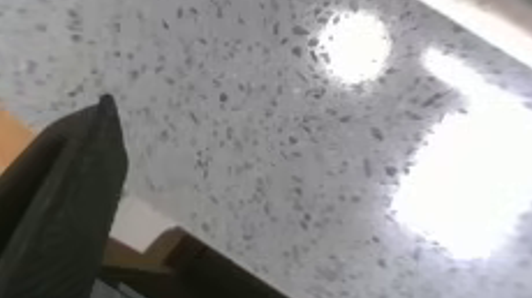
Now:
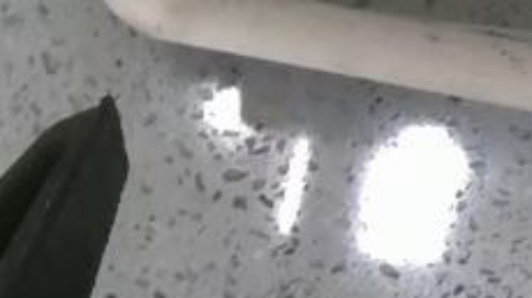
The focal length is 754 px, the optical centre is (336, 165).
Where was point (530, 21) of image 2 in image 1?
out of view
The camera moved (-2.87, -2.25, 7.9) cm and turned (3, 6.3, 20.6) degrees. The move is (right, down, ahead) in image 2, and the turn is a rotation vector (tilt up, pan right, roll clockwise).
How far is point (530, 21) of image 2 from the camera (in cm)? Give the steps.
Same point in image 1: out of view, so can't triangulate
Estimated depth ≈ 15.8 cm
